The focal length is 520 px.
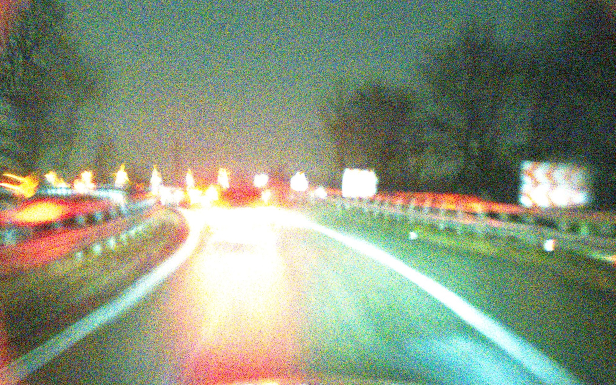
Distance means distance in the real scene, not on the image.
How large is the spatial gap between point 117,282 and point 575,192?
34.4 ft

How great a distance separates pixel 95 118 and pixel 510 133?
2310 centimetres

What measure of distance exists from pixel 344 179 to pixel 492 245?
624 inches

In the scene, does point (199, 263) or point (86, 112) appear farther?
point (86, 112)

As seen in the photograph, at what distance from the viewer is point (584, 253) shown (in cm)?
962

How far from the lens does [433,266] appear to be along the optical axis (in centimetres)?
1021

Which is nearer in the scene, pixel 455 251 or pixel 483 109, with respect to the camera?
pixel 455 251

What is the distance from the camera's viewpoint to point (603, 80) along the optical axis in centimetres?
1303

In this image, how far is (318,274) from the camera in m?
9.41

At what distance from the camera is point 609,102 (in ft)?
49.1

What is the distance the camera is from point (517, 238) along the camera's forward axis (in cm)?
1316

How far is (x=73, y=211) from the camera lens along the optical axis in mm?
9025

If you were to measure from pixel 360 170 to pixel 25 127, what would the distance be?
60.1ft

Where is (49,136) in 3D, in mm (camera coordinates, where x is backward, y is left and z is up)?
(-27377, 13909, 2656)

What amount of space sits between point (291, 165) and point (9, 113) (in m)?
16.8

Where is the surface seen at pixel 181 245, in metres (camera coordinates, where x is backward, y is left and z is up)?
(-14.25, 3.61, -1.48)

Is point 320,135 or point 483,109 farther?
point 483,109

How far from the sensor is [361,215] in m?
28.1

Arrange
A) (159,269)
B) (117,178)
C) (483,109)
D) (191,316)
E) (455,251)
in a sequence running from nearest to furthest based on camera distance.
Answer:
(191,316) → (159,269) → (455,251) → (483,109) → (117,178)

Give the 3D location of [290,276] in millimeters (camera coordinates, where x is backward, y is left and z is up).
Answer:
(-9180, 392, -1468)

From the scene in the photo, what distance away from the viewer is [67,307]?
265 inches

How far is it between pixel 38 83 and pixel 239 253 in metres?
21.6

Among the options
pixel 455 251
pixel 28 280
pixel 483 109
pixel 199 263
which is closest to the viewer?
pixel 28 280
